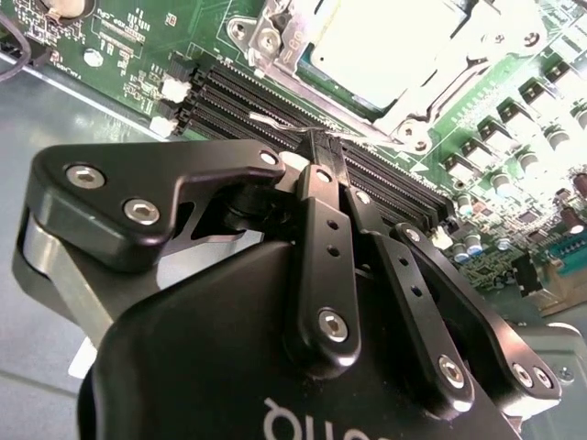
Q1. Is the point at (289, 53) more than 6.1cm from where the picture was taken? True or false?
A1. True

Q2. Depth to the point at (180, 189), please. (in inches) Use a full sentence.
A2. In this image, the depth of the point at (180, 189) is roughly 3.4in.

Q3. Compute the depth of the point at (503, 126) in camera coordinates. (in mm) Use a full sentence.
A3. The depth of the point at (503, 126) is 157mm.

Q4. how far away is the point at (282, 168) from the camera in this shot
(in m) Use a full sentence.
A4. The depth of the point at (282, 168) is 0.120m.

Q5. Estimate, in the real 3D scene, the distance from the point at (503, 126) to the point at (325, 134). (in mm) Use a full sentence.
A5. A string stretched from the point at (503, 126) to the point at (325, 134) would measure 78mm.

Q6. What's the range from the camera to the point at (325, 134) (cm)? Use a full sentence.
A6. The depth of the point at (325, 134) is 16.3cm.

